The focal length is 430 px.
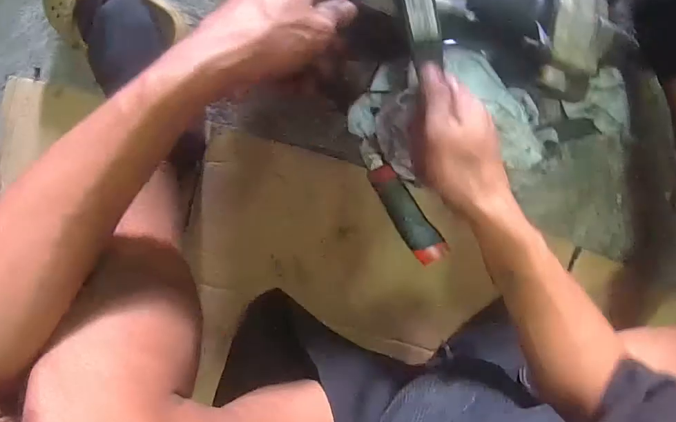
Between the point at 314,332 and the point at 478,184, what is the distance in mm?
256

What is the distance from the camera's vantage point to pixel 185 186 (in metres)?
0.493

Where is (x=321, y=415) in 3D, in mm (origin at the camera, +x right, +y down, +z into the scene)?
(-16, 157, 303)

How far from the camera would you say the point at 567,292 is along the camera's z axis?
28.4 centimetres

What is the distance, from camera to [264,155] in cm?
48.9

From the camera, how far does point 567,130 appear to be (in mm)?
483

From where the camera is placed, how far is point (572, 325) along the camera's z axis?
27.7cm

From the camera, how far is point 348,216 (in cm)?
49.5

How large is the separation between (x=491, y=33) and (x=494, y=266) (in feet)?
0.940

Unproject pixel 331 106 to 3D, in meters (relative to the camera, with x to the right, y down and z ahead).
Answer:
(-0.009, -0.120, 0.480)

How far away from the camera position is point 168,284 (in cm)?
26.3

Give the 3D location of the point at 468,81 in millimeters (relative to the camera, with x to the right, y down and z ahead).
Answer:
(131, -137, 412)

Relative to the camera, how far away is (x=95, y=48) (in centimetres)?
40.0

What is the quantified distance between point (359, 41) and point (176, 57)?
316mm

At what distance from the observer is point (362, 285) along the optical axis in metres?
0.500
